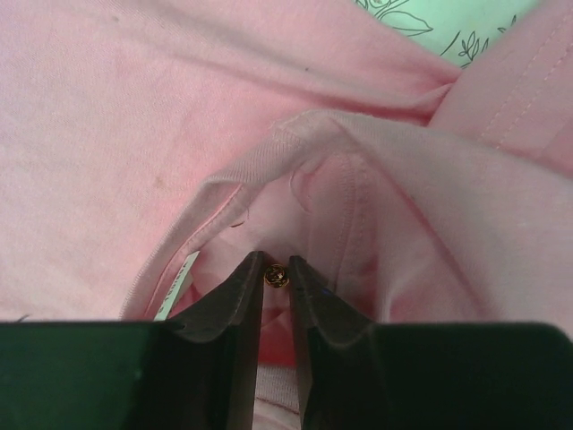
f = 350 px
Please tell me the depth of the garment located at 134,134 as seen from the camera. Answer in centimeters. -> 14.2 cm.
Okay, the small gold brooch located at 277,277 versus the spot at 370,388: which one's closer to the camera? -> The spot at 370,388.
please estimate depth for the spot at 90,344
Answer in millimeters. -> 32 mm.
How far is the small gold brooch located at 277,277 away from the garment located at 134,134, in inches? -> 3.3 in.
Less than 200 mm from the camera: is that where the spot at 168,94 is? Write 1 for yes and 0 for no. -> 1
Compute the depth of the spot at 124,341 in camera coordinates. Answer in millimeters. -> 33 mm.
